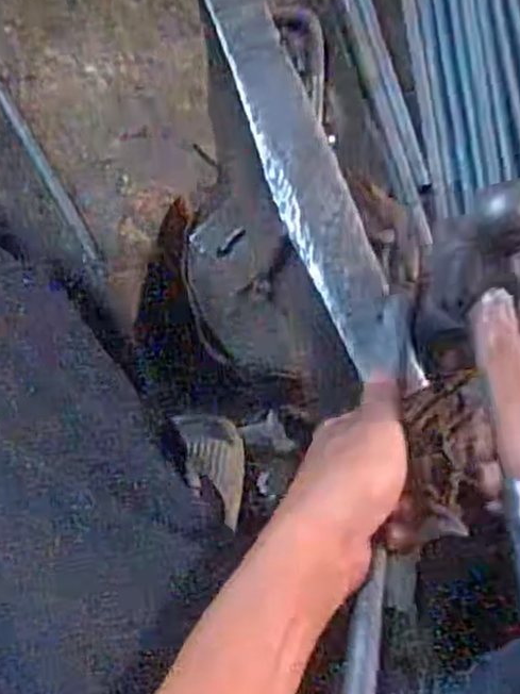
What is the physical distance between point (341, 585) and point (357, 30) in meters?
0.682

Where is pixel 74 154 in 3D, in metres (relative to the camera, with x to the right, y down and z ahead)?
(-0.203, -0.201, 0.856)

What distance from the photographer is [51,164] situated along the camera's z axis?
33.57 inches

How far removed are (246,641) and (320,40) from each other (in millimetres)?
704

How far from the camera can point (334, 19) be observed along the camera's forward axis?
874mm

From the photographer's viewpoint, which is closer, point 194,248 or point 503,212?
point 503,212

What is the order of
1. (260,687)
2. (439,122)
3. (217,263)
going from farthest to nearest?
(439,122), (217,263), (260,687)

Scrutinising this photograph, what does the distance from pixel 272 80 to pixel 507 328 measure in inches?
8.75

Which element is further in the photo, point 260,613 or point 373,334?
point 373,334

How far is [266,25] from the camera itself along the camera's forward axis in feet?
1.709

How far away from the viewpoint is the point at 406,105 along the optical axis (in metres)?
0.868

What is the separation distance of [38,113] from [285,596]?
68.5cm

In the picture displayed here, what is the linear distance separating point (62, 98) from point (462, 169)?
0.434 m

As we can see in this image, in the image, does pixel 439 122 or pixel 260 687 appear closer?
pixel 260 687

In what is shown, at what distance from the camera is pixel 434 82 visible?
0.871 m

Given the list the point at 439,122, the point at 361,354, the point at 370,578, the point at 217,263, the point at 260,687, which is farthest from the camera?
the point at 439,122

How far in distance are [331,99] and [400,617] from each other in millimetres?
636

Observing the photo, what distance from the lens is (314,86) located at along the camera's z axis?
869 mm

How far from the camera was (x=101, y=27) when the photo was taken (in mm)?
878

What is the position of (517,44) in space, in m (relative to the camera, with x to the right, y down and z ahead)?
(0.258, -0.298, 0.865)

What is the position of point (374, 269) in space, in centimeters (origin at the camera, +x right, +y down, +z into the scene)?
(7.1, -4.4, 50.0)

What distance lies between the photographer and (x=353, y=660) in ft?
1.144

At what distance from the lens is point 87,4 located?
0.879 meters
